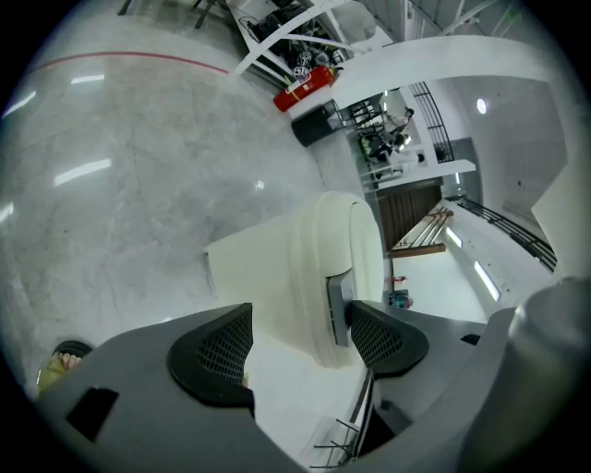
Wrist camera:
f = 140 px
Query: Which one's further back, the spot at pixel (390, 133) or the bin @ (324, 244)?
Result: the spot at pixel (390, 133)
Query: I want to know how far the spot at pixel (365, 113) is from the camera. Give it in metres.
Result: 2.298 metres
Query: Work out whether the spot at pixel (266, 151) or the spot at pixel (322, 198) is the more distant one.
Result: the spot at pixel (266, 151)
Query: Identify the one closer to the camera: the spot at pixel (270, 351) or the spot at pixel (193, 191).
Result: the spot at pixel (193, 191)
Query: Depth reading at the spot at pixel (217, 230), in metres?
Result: 0.388 metres
